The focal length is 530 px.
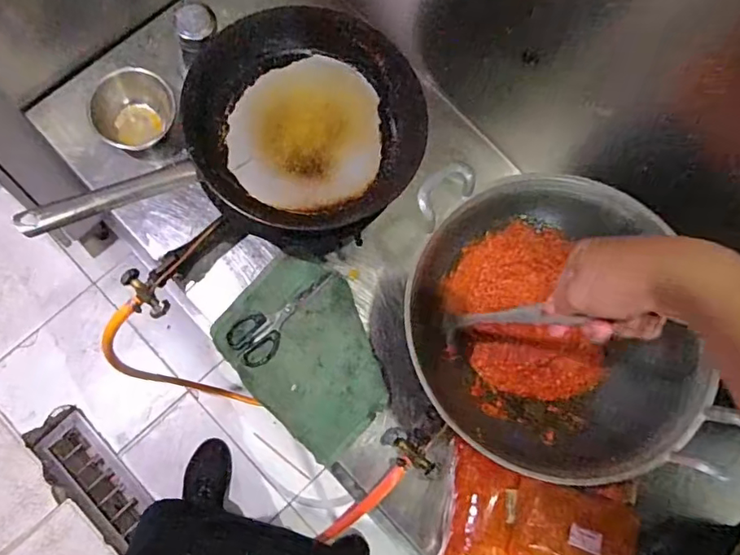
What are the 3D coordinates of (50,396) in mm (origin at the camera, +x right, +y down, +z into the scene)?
(-871, 324, 1307)

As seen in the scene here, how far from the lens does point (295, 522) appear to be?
134.5cm

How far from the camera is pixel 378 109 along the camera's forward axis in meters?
0.791

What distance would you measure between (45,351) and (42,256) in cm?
27.7

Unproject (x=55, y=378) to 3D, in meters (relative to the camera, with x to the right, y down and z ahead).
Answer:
(-0.867, 0.278, 1.326)

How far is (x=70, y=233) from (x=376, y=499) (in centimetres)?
104.5

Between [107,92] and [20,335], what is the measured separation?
91.7cm

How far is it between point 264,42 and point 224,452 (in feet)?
3.354

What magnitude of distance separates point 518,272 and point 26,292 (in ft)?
4.358

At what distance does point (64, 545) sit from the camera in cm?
121.9

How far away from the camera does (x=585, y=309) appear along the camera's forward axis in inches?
17.28

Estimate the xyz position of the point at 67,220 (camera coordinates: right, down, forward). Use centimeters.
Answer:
(-34.4, -6.4, 56.1)

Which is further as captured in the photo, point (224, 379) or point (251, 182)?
point (224, 379)

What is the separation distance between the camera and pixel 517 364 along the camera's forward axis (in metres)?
0.750

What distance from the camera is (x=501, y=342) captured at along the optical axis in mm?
754

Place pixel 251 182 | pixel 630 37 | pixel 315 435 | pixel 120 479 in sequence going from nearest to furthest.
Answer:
1. pixel 251 182
2. pixel 315 435
3. pixel 630 37
4. pixel 120 479

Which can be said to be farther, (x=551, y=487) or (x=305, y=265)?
(x=305, y=265)

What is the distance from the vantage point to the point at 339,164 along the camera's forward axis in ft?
2.468

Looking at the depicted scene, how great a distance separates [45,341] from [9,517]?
472 mm

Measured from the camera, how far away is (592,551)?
722mm

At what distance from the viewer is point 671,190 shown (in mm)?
991

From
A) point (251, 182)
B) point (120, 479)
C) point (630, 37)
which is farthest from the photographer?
point (120, 479)

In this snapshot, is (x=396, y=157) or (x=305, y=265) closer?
(x=396, y=157)
